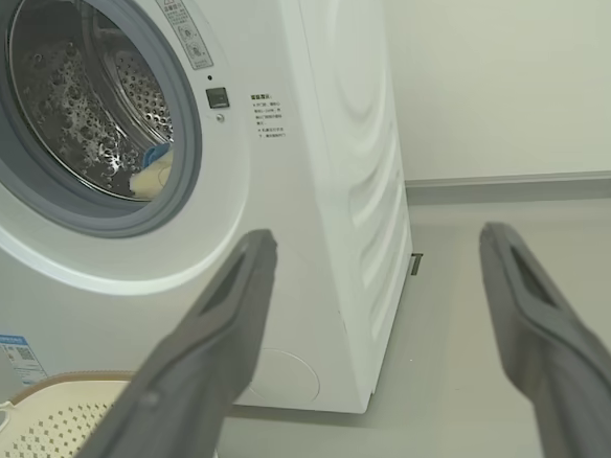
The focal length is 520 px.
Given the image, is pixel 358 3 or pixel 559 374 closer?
pixel 559 374

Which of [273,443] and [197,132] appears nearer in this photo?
[197,132]

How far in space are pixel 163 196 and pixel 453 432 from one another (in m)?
0.474

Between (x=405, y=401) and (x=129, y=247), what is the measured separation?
0.431 metres

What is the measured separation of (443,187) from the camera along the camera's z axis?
1.335m

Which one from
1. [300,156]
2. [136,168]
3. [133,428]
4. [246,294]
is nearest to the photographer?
[133,428]

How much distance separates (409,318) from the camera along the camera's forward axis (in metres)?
0.906

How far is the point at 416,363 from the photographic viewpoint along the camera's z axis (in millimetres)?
812

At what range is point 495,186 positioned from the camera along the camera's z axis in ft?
4.220

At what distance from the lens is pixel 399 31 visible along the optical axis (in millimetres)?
1060

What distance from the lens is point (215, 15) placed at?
1.592ft

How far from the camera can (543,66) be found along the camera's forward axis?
1010 millimetres

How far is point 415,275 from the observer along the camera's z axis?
3.332 ft

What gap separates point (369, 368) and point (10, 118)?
57.7 centimetres

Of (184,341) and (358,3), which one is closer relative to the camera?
(184,341)

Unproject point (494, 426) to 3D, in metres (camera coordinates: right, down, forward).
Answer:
(0.248, 0.259, 0.680)

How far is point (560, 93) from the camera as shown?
3.374 ft

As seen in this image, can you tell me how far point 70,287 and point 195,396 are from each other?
736 mm

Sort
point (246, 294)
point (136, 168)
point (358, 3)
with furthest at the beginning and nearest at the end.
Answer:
point (136, 168)
point (358, 3)
point (246, 294)

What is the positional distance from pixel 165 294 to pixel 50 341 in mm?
249

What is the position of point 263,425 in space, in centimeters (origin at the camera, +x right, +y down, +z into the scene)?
(-5.6, 27.5, 78.0)

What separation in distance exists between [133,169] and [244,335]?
29.78 inches

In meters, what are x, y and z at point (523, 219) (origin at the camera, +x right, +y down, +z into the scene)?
(0.489, -0.019, 1.118)
